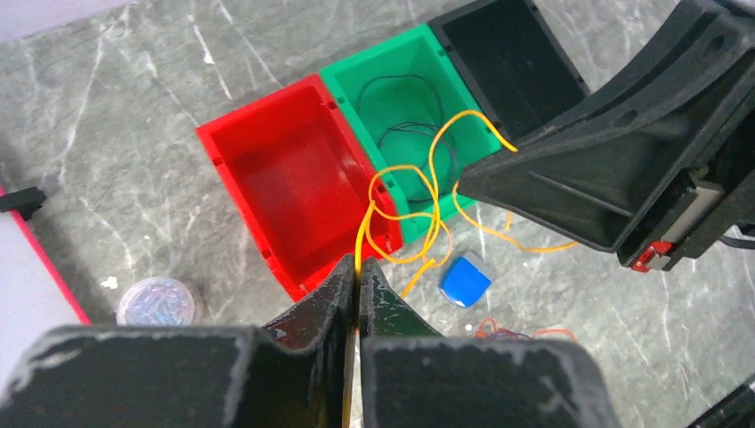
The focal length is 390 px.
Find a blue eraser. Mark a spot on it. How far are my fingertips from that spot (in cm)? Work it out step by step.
Where the fingertips would meet: at (360, 261), depth: about 14.9 cm
Blue eraser: at (467, 278), depth: about 40.2 cm
Forward = object depth - fingertip depth = 40.2 - 14.9 = 25.3 cm
Right of the fingertips: about 10.1 cm
Down from the fingertips: about 4.8 cm
Total distance = sqrt(forward^2 + right^2 + down^2) = sqrt(25.3^2 + 10.1^2 + 4.8^2) = 27.7 cm
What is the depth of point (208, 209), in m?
0.39
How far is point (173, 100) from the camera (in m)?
0.41
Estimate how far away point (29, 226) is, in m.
0.36
